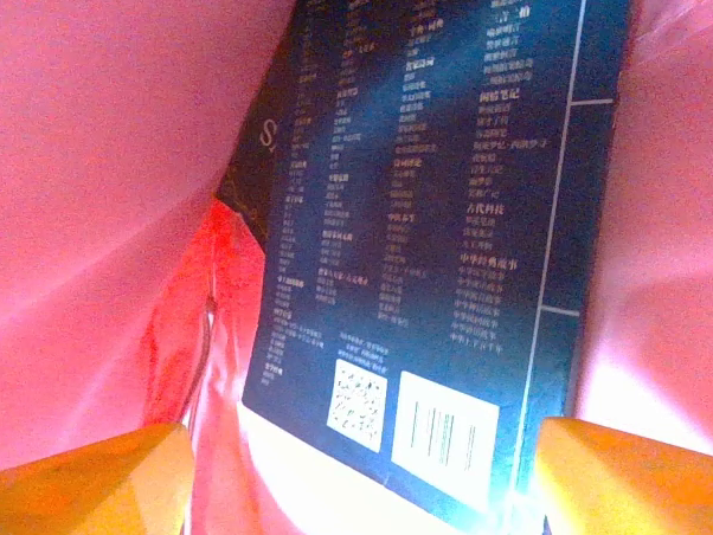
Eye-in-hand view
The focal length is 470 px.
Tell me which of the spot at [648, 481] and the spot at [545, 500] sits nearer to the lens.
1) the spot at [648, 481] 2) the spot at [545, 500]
1) the spot at [648, 481]
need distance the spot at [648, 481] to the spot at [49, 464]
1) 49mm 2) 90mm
2) 90mm
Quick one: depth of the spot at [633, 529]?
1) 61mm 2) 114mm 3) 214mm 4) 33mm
1) 61mm
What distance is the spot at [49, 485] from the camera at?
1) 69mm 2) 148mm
1) 69mm
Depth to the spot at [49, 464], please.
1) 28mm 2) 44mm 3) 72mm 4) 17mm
3) 72mm
